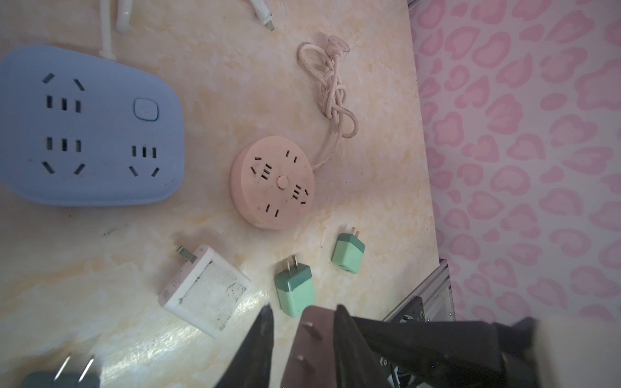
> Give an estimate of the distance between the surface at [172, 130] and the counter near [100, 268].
11.4 cm
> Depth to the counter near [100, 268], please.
16.7 cm
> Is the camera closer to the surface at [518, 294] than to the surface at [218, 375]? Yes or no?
no
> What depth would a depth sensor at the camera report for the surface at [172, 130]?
17.9 cm
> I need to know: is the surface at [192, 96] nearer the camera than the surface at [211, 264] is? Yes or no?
no
